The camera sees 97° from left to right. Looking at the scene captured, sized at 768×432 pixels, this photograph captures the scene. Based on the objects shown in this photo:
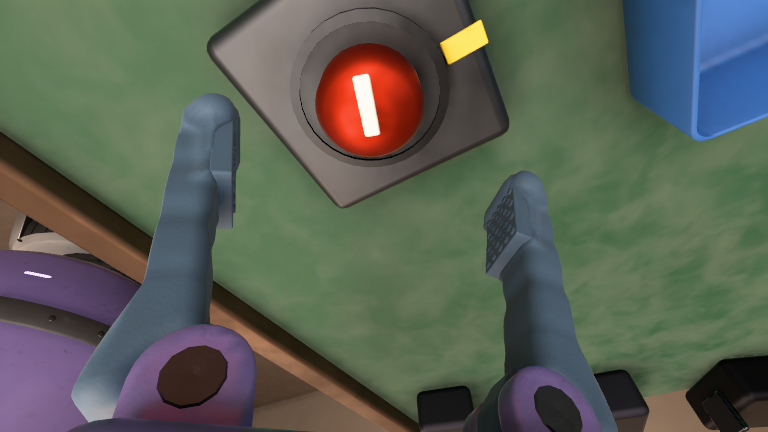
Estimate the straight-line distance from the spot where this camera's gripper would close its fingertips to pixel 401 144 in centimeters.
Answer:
5.2

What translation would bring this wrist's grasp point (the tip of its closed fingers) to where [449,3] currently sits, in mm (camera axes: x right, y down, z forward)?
(34, -81, 27)

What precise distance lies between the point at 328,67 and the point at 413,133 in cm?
5.4

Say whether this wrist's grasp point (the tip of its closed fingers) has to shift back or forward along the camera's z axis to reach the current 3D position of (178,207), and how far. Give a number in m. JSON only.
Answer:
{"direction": "back", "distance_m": 0.055}

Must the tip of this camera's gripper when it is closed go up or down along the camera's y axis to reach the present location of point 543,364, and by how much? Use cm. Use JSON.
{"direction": "down", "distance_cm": 5.3}

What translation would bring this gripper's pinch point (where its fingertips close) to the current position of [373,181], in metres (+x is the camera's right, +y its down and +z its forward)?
(-0.004, -0.003, 0.093)

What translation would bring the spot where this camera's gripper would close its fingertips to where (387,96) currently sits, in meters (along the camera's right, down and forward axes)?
(0.005, -0.037, 0.026)

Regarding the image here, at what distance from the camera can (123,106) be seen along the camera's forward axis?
22.1 centimetres

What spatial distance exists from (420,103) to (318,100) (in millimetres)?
51

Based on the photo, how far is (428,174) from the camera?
0.854 ft

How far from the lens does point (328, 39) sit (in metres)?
0.17

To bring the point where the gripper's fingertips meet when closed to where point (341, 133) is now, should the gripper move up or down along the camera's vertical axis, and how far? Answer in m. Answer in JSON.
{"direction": "up", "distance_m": 0.022}

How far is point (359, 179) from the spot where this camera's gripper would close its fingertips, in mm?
93

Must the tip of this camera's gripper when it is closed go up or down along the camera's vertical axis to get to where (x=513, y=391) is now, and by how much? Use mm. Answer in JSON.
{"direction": "down", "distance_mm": 53}

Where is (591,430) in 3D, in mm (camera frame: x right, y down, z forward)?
(38, 40, 63)

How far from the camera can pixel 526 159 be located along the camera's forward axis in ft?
0.83

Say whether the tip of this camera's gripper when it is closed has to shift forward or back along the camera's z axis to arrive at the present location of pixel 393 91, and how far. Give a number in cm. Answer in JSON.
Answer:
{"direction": "forward", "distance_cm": 2.5}

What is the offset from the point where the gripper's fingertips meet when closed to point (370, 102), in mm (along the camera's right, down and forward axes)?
(-3, -33, 23)

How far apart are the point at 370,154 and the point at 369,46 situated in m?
0.05

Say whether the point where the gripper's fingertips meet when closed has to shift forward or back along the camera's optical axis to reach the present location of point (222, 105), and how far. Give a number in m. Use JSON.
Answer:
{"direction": "back", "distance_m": 0.027}
